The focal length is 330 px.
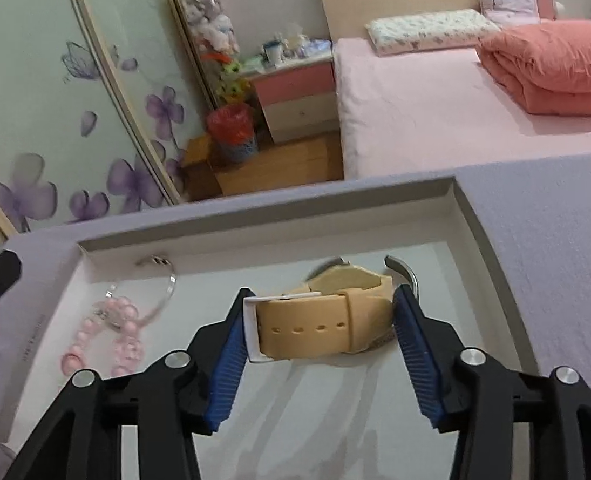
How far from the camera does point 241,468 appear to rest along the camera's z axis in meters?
0.141

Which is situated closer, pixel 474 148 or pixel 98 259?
pixel 98 259

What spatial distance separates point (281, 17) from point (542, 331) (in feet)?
6.815

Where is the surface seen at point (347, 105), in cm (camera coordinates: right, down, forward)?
(17.8, -47.3, 109.6)

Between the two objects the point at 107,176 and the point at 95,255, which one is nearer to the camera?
the point at 95,255

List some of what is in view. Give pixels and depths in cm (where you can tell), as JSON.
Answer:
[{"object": "thin silver bangle", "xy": [162, 286]}, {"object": "grey open cuff", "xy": [402, 269], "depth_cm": 19.0}, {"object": "white tray", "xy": [474, 216], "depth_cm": 17.3}, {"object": "beige watch", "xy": [321, 324], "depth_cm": 11.2}, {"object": "pink bed", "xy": [461, 118], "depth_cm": 85.2}]

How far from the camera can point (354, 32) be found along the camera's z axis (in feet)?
5.370

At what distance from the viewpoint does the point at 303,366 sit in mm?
175

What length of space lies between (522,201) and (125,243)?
0.328 m

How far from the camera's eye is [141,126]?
137.1 cm

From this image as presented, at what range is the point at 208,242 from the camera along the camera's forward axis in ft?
0.828

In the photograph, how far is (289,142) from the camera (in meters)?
1.899

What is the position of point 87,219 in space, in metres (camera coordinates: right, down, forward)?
(-0.779, -0.058, 1.071)

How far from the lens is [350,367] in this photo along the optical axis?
0.166 metres

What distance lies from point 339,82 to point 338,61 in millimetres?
239

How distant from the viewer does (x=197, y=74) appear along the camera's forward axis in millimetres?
1924

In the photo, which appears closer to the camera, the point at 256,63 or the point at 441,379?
the point at 441,379

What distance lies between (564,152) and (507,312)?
2.684ft
